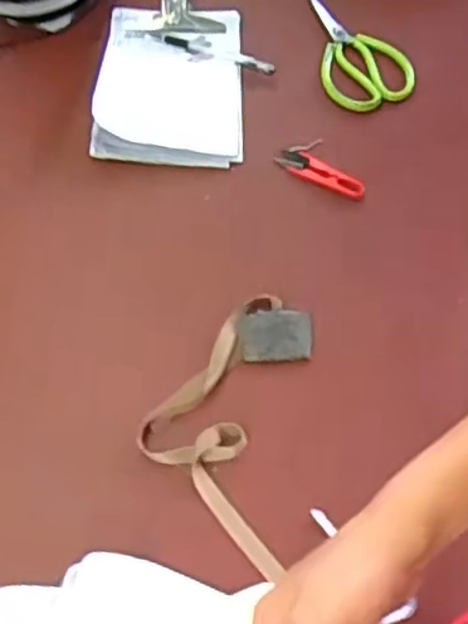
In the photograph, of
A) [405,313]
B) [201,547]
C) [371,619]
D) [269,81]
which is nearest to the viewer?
[371,619]

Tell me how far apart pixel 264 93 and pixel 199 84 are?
0.073m

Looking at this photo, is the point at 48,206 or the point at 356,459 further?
the point at 48,206

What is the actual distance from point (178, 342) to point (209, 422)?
92 mm

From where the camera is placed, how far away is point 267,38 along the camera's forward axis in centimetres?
86.3

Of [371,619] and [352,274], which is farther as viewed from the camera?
[352,274]

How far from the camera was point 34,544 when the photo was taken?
72.7 cm

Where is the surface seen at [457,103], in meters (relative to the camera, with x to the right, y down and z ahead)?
(0.251, -0.234, 0.838)

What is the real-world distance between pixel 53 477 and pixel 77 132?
1.216 ft

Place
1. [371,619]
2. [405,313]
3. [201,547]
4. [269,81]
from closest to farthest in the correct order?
1. [371,619]
2. [201,547]
3. [405,313]
4. [269,81]

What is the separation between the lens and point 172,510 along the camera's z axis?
2.287 feet

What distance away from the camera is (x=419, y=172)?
800 mm

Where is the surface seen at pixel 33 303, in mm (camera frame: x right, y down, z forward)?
(-189, -9, 749)

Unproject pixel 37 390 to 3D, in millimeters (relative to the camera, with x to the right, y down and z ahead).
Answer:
(-184, 72, 750)

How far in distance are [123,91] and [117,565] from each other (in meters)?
0.479

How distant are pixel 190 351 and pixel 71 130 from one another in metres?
0.307

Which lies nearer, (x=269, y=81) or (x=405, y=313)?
(x=405, y=313)

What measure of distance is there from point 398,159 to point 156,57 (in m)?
0.299

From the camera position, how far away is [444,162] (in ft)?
2.632

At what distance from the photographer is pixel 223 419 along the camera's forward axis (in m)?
0.683

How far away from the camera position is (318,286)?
0.731 metres

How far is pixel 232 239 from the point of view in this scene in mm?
763

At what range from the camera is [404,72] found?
32.87 inches
